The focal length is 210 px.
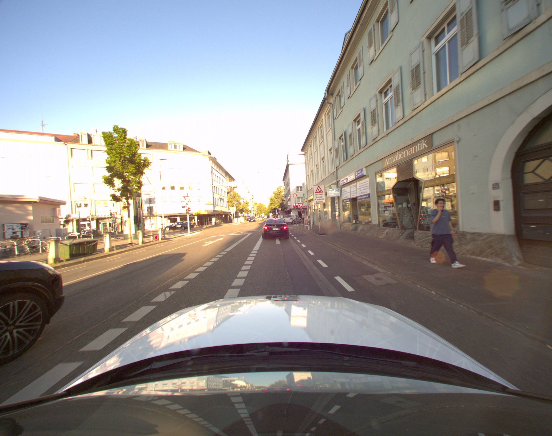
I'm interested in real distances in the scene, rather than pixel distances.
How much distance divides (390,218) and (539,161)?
5930 millimetres

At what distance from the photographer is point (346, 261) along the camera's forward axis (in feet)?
21.2

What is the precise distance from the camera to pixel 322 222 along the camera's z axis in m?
22.6

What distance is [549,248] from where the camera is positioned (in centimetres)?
426

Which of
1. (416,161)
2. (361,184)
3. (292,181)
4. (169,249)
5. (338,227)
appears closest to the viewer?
(416,161)

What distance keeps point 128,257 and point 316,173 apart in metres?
19.9

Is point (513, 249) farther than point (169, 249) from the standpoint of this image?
No

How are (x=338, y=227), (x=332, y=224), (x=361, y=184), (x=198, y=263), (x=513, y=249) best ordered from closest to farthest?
(x=513, y=249) → (x=198, y=263) → (x=361, y=184) → (x=338, y=227) → (x=332, y=224)

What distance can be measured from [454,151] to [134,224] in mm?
22980

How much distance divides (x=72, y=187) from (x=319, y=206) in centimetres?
4415

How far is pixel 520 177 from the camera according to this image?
4.98 metres

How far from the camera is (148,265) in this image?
713cm

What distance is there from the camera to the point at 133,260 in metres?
8.76

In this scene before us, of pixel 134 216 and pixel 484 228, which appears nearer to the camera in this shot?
pixel 484 228

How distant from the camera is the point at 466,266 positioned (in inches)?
192

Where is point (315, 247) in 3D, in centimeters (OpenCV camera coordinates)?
(171, 142, 979)

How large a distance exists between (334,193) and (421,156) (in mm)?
8873

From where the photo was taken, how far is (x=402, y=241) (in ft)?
28.2

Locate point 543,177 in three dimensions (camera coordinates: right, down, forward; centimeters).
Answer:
(634, -94, 497)

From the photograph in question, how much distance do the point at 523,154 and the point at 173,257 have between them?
10896 millimetres

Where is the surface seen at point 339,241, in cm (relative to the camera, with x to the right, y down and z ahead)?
(303, 123, 1054)

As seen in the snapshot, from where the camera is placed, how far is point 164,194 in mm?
43586

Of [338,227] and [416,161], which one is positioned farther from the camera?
[338,227]
